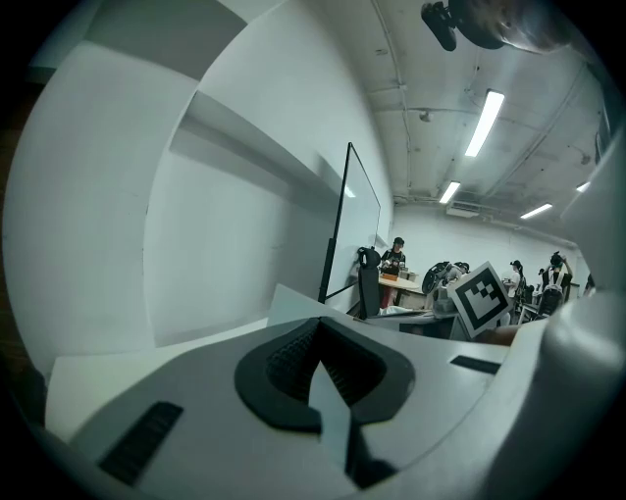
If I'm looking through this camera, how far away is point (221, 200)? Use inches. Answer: The z-distance from the camera to point (221, 200) is 20.9 inches.
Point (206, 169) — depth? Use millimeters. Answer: The estimated depth of point (206, 169) from the camera is 449 millimeters.
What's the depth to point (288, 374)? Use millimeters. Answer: The z-distance from the camera to point (288, 374) is 71 millimeters.
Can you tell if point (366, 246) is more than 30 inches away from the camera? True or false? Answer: true
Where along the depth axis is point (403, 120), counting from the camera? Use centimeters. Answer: In camera coordinates, point (403, 120) has a depth of 147.9 centimeters.
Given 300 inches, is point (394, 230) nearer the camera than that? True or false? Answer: true
